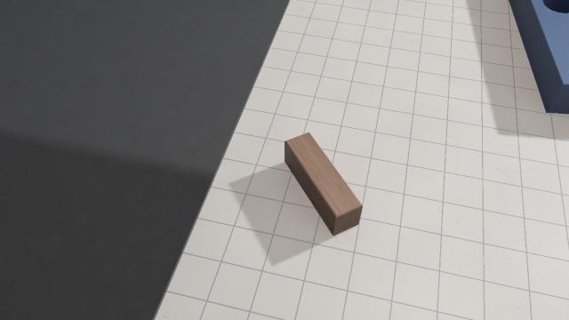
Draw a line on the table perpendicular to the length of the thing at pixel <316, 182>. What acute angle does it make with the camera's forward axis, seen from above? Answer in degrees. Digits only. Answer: 63
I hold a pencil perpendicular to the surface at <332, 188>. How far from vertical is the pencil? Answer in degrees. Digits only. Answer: 0
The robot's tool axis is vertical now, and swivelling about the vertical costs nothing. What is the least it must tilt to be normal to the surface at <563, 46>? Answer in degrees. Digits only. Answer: 0
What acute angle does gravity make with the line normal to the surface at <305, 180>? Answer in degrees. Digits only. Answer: 89
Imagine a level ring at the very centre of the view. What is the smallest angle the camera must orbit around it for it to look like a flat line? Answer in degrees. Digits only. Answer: 51
